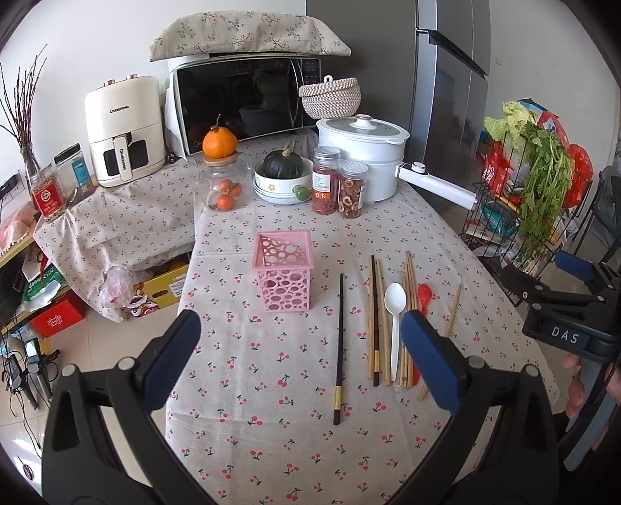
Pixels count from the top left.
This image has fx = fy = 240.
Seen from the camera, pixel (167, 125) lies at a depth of 0.546 meters.
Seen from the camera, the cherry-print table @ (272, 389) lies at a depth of 0.255 meters.
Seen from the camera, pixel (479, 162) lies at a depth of 1.843 meters.
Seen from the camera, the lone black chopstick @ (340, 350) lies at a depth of 0.294 meters.
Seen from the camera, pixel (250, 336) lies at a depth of 0.315 meters.
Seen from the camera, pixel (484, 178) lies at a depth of 0.465 meters.
